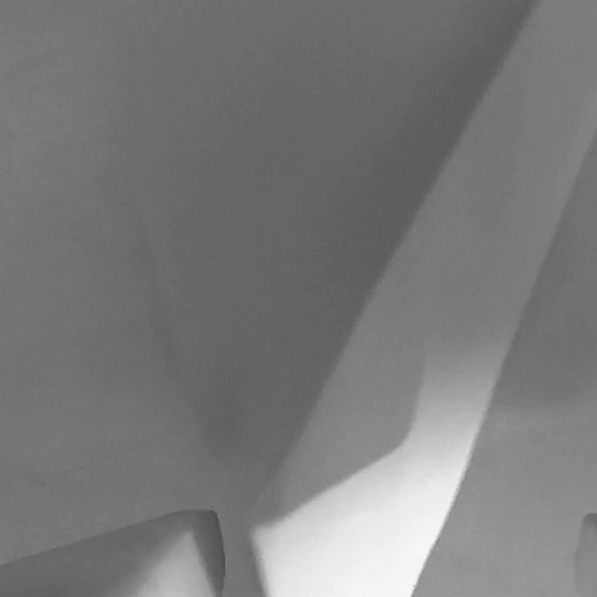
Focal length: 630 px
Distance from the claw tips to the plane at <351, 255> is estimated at two inches.
